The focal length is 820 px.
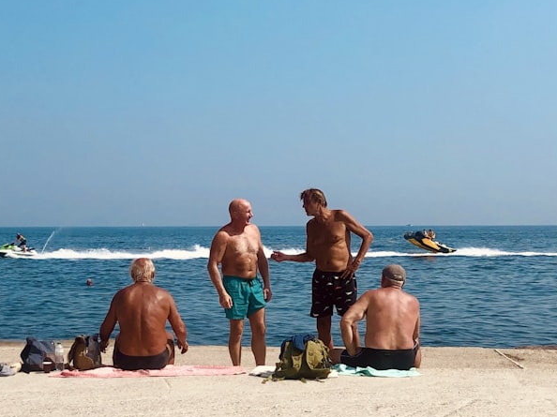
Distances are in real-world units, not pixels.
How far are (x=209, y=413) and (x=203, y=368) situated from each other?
179 cm

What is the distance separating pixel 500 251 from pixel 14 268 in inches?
1608

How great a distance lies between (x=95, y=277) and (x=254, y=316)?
30010mm

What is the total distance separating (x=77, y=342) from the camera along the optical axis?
24.2ft

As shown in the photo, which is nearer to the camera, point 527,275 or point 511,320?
point 511,320

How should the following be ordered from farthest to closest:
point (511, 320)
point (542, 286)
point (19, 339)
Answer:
point (542, 286), point (511, 320), point (19, 339)

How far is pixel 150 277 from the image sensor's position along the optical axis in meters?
7.33

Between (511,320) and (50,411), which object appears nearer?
(50,411)

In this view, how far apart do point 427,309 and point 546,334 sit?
4918mm

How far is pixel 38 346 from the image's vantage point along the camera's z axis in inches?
309

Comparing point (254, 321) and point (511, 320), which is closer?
point (254, 321)

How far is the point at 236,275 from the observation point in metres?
7.76

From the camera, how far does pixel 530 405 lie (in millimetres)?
5991

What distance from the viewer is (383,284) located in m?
7.18

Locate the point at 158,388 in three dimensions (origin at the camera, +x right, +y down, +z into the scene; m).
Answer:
(-0.95, 1.43, 6.43)

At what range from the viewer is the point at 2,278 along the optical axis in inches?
1383

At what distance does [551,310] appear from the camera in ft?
70.3

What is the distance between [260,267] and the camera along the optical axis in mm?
7828

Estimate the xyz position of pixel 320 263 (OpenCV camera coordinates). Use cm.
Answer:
(40, 54, 793)

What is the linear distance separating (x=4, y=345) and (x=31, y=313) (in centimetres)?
752

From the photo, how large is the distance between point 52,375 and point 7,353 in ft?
17.3

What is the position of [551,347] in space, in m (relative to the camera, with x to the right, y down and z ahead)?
(4.63, 2.36, 14.10)

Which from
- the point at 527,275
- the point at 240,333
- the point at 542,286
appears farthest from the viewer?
the point at 527,275
